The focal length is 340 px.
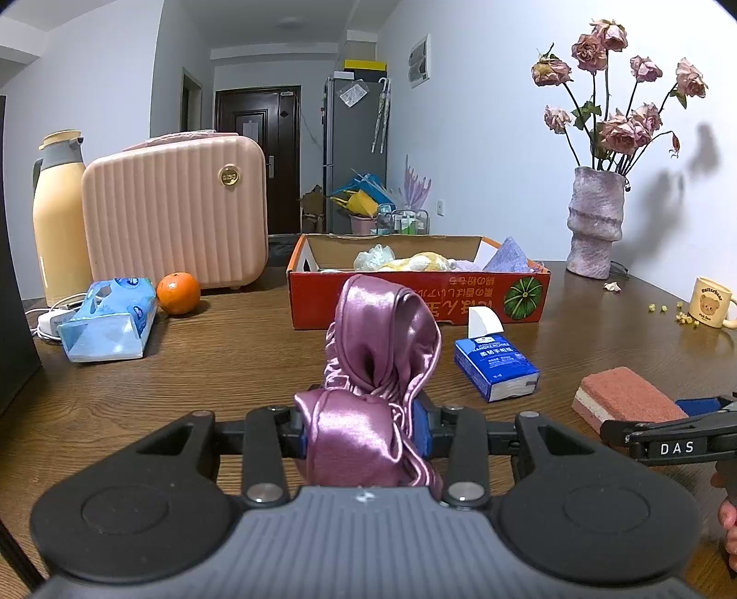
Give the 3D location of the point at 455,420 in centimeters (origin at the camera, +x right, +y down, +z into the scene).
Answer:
(2.9, 3.6, 10.5)

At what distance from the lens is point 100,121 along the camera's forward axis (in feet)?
5.85

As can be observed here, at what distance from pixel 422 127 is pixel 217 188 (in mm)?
2024

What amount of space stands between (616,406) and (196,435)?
275 millimetres

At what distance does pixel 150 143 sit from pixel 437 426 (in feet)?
1.97

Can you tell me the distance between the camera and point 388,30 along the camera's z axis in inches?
97.04

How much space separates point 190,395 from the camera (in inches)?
10.62

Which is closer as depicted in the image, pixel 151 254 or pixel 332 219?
pixel 151 254

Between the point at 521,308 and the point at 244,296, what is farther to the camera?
the point at 244,296

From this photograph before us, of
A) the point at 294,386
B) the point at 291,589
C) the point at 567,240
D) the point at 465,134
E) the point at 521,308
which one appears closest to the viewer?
the point at 291,589

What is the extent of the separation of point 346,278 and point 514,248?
0.891 ft

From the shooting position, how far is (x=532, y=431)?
85 mm

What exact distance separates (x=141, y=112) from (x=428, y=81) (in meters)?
2.11

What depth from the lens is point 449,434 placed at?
10.2 cm

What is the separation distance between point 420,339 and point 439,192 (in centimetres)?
199.5

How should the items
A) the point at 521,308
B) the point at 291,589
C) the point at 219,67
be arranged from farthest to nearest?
the point at 219,67 → the point at 521,308 → the point at 291,589

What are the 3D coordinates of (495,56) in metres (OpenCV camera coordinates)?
(0.573, -1.116, 1.152)

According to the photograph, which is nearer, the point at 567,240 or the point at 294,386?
the point at 294,386

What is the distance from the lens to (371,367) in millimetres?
133

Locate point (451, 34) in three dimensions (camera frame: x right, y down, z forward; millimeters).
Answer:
(478, -1549, 1457)

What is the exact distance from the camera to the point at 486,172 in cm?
143.4

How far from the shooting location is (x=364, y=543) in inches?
1.83

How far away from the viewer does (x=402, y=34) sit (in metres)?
2.16
